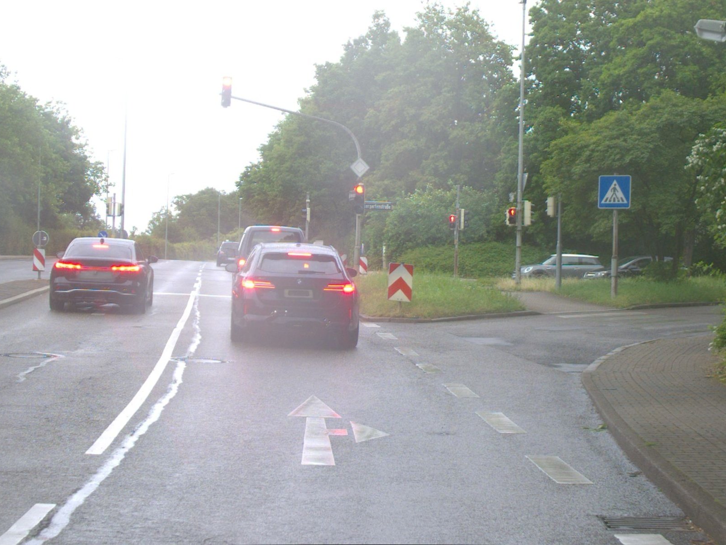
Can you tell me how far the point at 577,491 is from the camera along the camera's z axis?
10.5 m

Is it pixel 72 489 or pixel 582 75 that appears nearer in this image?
pixel 72 489

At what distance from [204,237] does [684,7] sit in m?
48.4

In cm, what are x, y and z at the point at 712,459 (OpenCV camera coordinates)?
(252, 134, 1123)

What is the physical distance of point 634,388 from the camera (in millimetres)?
17521

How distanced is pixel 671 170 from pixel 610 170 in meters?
2.01

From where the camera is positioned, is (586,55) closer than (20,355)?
No

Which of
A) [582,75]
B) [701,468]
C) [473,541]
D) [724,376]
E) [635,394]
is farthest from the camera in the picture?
[582,75]

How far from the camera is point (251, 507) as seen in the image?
9350mm

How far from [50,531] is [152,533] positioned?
0.55m

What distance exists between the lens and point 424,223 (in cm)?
7514

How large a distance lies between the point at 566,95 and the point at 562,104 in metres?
2.05

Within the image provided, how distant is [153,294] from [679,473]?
775 inches

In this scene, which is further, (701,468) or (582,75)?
(582,75)

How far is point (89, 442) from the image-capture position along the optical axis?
1186 cm

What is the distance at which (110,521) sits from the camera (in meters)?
8.83

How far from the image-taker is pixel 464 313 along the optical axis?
3176cm

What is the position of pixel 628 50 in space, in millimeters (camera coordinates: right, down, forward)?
(12510, -10399, 73295)

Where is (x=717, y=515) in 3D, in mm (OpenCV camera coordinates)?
(1971, 1343, 8667)

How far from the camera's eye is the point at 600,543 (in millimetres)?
8334

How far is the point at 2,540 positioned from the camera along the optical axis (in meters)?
8.08

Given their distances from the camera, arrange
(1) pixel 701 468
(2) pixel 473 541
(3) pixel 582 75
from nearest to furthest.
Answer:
(2) pixel 473 541 < (1) pixel 701 468 < (3) pixel 582 75

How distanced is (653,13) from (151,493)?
62687 mm
